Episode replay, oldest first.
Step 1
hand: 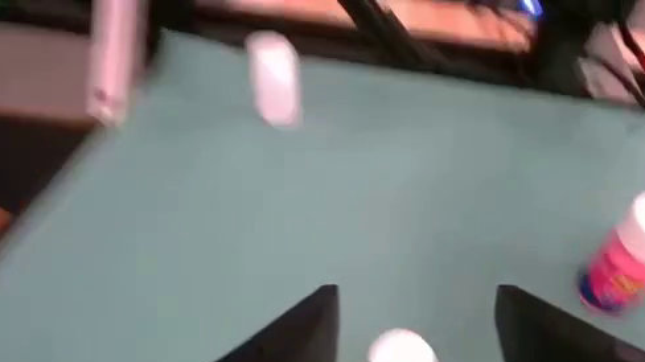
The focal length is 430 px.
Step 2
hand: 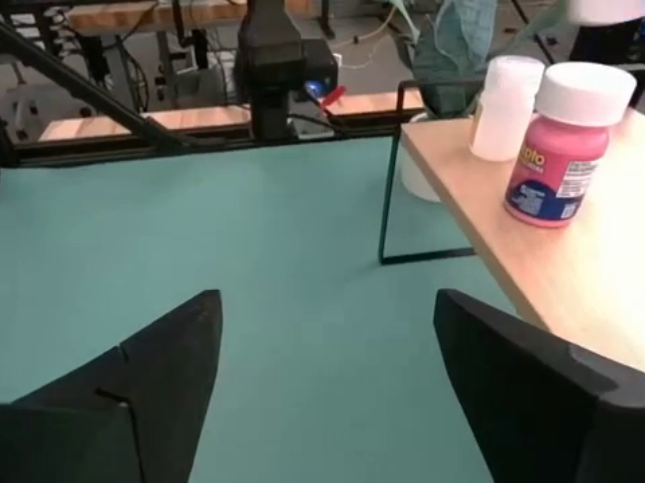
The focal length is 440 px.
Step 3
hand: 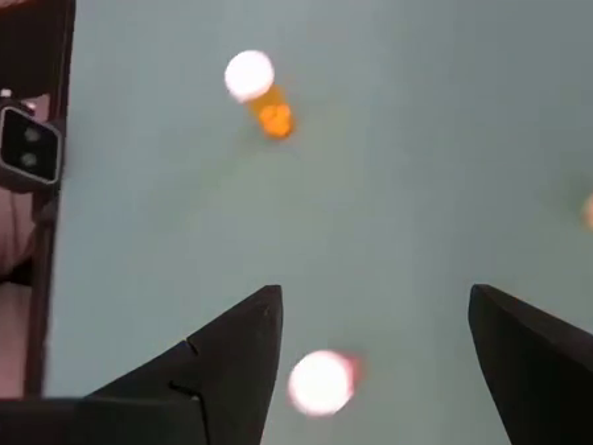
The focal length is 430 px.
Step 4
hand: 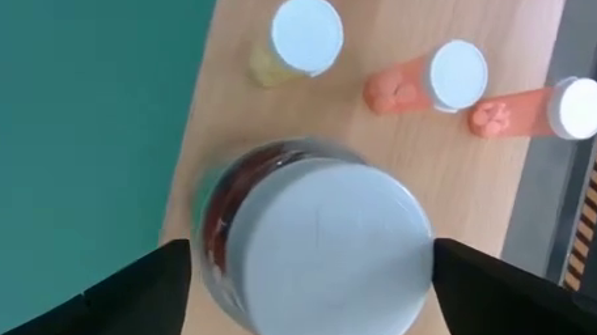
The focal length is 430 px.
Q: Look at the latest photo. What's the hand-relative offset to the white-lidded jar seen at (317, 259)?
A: 0.3 centimeters left, then 0.9 centimeters up, then 1.4 centimeters back.
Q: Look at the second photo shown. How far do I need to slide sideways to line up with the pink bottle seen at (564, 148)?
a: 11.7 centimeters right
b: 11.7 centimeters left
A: a
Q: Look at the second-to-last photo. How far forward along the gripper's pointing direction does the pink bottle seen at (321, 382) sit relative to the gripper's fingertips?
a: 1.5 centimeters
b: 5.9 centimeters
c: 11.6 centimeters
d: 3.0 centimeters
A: b
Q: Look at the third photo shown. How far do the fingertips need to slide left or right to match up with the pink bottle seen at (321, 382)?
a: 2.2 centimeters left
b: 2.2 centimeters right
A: a
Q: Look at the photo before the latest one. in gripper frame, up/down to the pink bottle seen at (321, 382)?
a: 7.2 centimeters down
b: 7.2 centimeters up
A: a
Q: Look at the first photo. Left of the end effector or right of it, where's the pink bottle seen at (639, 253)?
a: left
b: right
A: b
